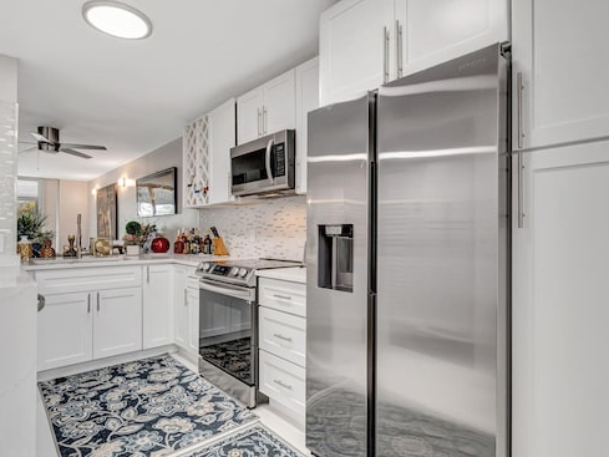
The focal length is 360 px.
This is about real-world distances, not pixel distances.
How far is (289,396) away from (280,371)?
0.49 ft

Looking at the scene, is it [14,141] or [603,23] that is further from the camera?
[14,141]

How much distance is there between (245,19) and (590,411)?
2349 mm

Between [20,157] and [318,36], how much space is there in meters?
5.67

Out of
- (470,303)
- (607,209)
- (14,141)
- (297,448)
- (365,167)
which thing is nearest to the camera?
(607,209)

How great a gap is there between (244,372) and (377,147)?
1.75 metres

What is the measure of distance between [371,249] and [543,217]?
0.65 m

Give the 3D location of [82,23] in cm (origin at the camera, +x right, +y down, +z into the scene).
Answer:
(-128, -119, 213)

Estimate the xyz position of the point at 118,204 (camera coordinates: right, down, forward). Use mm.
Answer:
(-3329, -424, 6538)

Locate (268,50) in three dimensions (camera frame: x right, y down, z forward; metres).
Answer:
(-0.24, -1.20, 2.48)

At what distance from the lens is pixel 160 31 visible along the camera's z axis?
2.23 meters

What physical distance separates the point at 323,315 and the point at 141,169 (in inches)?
195

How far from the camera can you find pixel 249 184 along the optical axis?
2.87 meters

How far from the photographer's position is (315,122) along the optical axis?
6.15 feet

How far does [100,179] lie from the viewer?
794 cm

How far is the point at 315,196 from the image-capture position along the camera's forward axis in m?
1.86

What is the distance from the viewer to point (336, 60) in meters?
1.90

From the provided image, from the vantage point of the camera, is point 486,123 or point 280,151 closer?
point 486,123

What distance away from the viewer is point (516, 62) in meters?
1.24

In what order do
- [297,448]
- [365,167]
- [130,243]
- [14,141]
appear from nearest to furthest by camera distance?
[365,167], [297,448], [14,141], [130,243]

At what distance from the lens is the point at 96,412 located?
7.65ft

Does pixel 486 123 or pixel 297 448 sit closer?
pixel 486 123

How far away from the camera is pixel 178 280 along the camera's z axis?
3.47m
